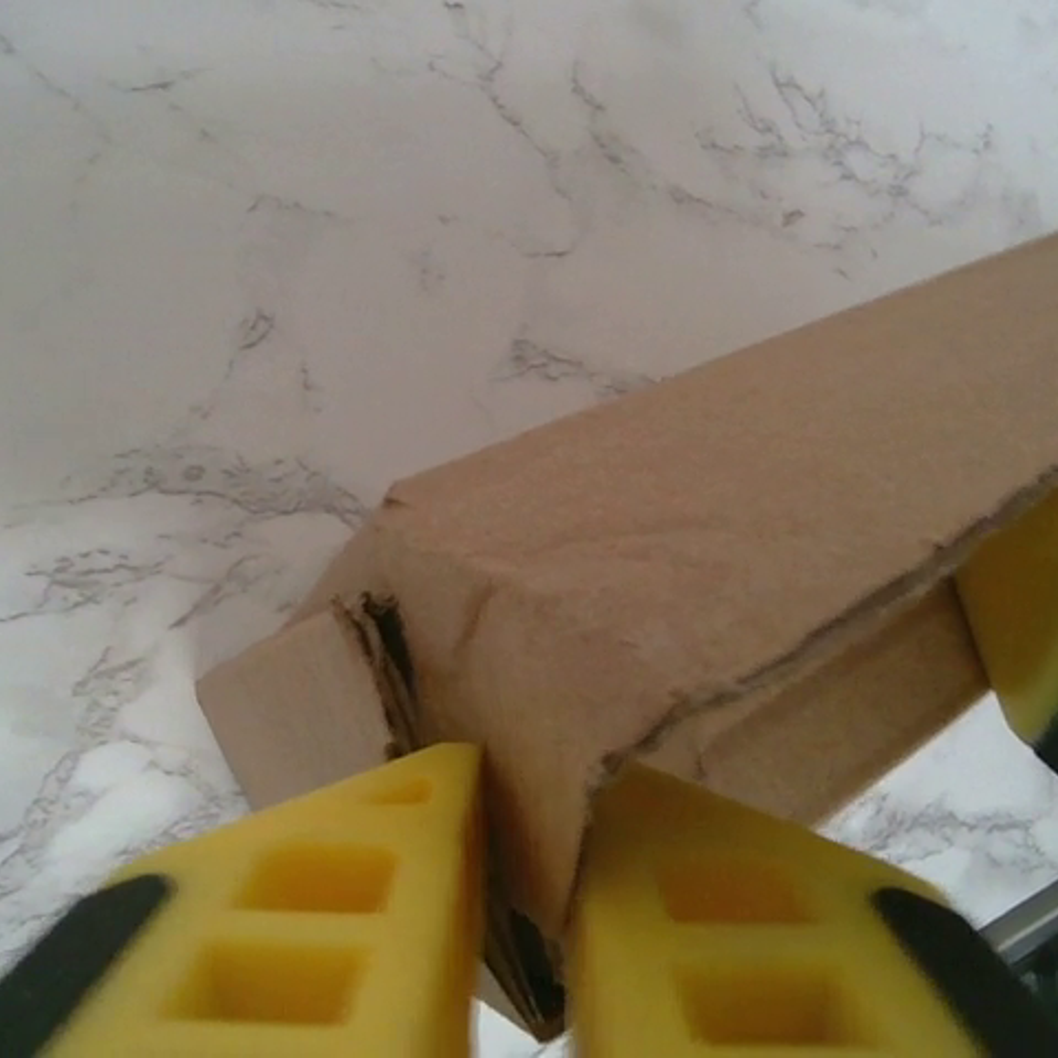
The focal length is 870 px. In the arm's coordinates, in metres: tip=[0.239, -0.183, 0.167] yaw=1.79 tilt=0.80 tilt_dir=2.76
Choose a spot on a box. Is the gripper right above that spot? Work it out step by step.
Box: at (739, 508)
Spot straight below the gripper: (234, 694)
Error right in the image ≈ 0.007 m
Error up in the image ≈ 0.029 m
Image right, in the arm's axes = (cos(yaw), sin(yaw)) = (cos(1.79), sin(1.79)) = (-0.217, 0.976)
Image up, in the arm's axes = (-sin(yaw), cos(yaw)) = (-0.976, -0.217)
Move = error right * image right + error up * image up = 0.007 * (-0.217, 0.976) + 0.029 * (-0.976, -0.217) = (-0.030, 0.001) m
Goal = tip + move = (0.239, -0.183) + (-0.030, 0.001) = (0.209, -0.182) m
Distance to move = sqrt((-0.030)^2 + 0.001^2) = 0.030 m
Lined up (within 0.02 m)? 0.030 >= 0.02, so no
